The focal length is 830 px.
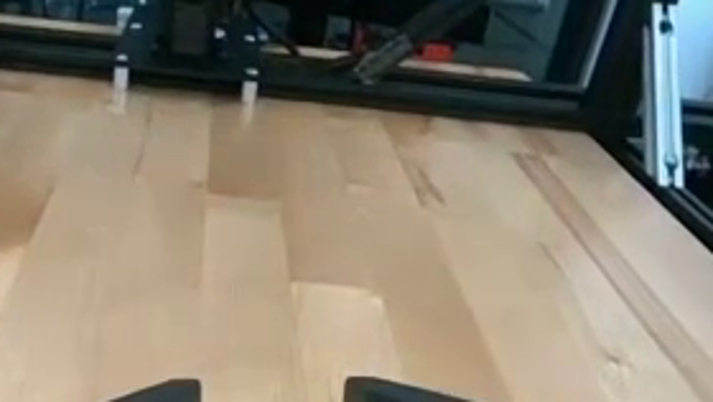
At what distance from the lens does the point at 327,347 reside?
396 millimetres

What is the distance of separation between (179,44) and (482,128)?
26.8 centimetres

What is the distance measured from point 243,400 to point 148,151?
277 millimetres

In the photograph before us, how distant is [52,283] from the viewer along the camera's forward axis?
1.294ft

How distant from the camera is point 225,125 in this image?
2.109 ft

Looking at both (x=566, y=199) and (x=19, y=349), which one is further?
(x=566, y=199)

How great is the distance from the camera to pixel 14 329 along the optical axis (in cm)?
35.4

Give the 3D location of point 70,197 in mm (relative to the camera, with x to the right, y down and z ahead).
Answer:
(-174, -3, 484)

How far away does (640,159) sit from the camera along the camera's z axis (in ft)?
2.381

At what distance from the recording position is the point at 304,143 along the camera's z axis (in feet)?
2.089

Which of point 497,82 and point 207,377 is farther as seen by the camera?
point 497,82

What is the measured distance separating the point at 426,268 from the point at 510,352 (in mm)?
82

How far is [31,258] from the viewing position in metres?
0.413

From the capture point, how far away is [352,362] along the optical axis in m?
0.389

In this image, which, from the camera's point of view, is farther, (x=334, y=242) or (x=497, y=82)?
(x=497, y=82)

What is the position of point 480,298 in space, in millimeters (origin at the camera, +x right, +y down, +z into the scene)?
(65, 55, 470)

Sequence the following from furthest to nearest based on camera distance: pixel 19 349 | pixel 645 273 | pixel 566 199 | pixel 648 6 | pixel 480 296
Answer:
pixel 648 6 > pixel 566 199 > pixel 645 273 > pixel 480 296 > pixel 19 349

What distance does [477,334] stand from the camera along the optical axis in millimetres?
435

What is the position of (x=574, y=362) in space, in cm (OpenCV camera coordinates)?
(10.5, 8.1, 42.9)

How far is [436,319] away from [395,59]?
348 millimetres

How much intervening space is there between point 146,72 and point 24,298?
345 mm

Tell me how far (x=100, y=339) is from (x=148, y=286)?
55 millimetres

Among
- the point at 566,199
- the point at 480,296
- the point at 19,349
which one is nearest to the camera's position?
the point at 19,349
